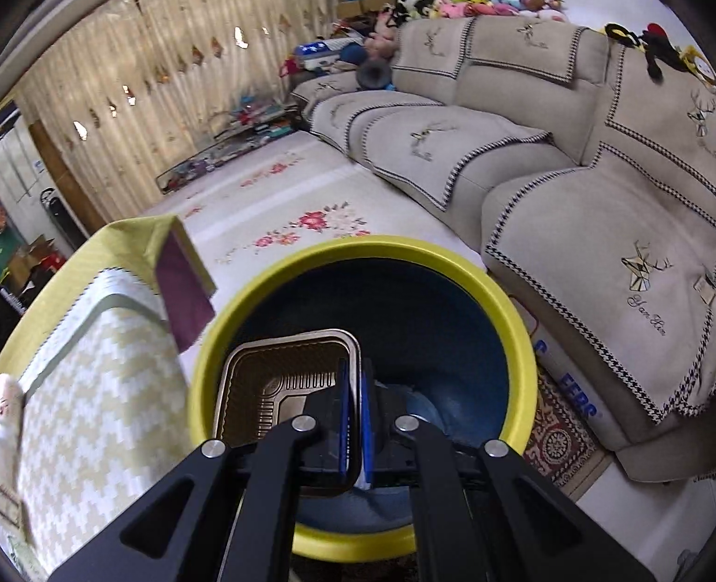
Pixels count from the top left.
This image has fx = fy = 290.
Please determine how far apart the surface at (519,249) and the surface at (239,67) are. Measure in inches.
104.3 in
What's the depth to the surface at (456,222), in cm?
83.0 cm
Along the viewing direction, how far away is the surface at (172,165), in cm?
209.1 cm
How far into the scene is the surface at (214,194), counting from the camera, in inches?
63.2 in
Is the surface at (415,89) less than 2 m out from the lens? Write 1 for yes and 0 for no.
1
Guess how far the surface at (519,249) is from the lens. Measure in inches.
23.3 in
